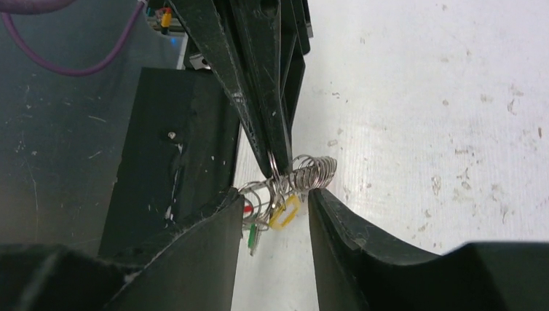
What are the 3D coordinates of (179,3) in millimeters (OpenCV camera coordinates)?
(-41, -65, 135)

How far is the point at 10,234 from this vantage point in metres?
0.361

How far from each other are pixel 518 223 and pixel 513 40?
0.230 metres

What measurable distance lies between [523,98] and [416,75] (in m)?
0.128

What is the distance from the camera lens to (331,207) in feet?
0.362

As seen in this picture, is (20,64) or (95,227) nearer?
(95,227)

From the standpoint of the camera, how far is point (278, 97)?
148mm

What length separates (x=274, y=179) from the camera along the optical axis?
167 mm

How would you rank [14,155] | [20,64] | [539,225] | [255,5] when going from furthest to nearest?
1. [20,64]
2. [14,155]
3. [539,225]
4. [255,5]

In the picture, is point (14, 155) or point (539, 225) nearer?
point (539, 225)

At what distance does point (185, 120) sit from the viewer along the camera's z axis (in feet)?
1.257

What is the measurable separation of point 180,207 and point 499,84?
0.405 m

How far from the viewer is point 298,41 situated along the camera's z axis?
184 mm

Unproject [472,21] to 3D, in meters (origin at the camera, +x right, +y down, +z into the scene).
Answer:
(0.256, -0.173, 0.399)

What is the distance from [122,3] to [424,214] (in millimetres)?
471

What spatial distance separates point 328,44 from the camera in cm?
40.2

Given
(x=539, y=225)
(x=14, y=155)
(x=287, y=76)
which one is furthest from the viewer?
(x=14, y=155)

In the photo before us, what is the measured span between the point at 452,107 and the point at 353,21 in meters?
0.165

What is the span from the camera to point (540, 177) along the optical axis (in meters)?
0.341

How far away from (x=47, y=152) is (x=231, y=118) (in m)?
0.227

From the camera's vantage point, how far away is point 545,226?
327mm

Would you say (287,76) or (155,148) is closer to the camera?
(287,76)

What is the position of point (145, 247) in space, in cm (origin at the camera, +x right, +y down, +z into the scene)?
(-3.2, 2.3, 7.9)
